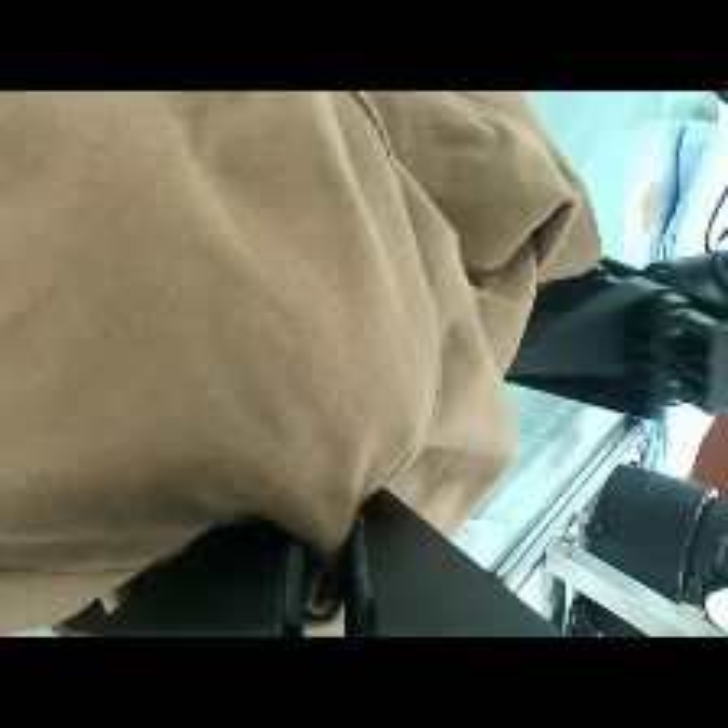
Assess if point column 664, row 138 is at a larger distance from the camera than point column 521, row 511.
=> Yes.
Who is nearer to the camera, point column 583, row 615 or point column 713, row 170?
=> Point column 583, row 615.
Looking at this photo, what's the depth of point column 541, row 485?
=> 523 mm.
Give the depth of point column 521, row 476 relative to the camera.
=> 492 mm.
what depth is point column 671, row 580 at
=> 557 mm.
